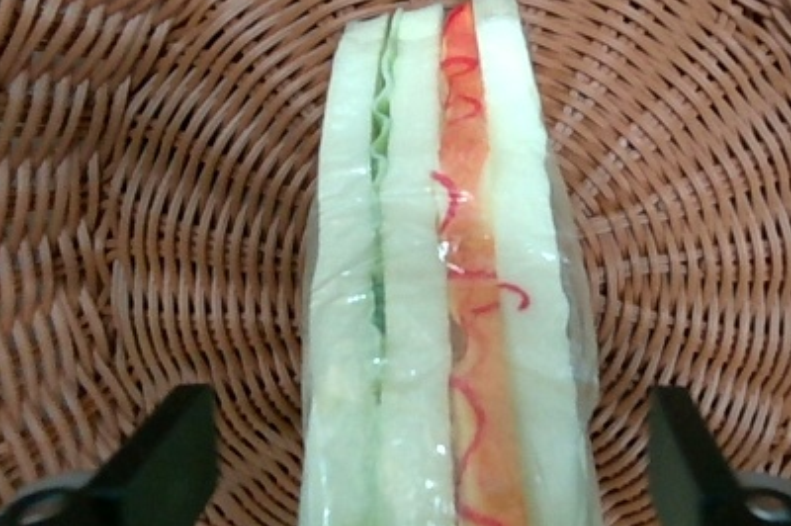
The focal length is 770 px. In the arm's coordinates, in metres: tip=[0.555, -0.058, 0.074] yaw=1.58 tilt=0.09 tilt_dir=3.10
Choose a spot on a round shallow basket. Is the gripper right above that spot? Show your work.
Round shallow basket: at (788, 66)
Spot straight below the gripper: (438, 402)
Gap right in the picture ≈ 0.098 m
Gap up in the picture ≈ 0.072 m
Picture right, in the arm's axes = (cos(yaw), sin(yaw)) = (cos(1.58), sin(1.58)) = (-0.009, 1.000)
Picture up, in the arm's axes = (-sin(yaw), cos(yaw)) = (-1.000, -0.009)
Move = gap right × picture right + gap up × picture up = 0.098 × (-0.009, 1.000) + 0.072 × (-1.000, -0.009) = (-0.073, 0.097) m
Goal = tip + move = (0.555, -0.058) + (-0.073, 0.097) = (0.482, 0.039) m
Length of the move = √((-0.073)² + 0.097²) = 0.121 m
Lined up (within 0.02 m)? 0.121 ≥ 0.02, so no
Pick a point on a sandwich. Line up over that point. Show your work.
Sandwich: at (445, 345)
Spot straight below the gripper: (438, 402)
Gap right in the picture ≈ 0.003 m
Gap up in the picture ≈ 0.021 m
Picture right, in the arm's axes = (cos(yaw), sin(yaw)) = (cos(1.58), sin(1.58)) = (-0.009, 1.000)
Picture up, in the arm's axes = (-sin(yaw), cos(yaw)) = (-1.000, -0.009)
Move = gap right × picture right + gap up × picture up = 0.003 × (-0.009, 1.000) + 0.021 × (-1.000, -0.009) = (-0.021, 0.003) m
Goal = tip + move = (0.555, -0.058) + (-0.021, 0.003) = (0.534, -0.055) m
Length of the move = √((-0.021)² + 0.003²) = 0.021 m
Lined up before the move (within 0.02 m)? 0.021 ≥ 0.02, so no
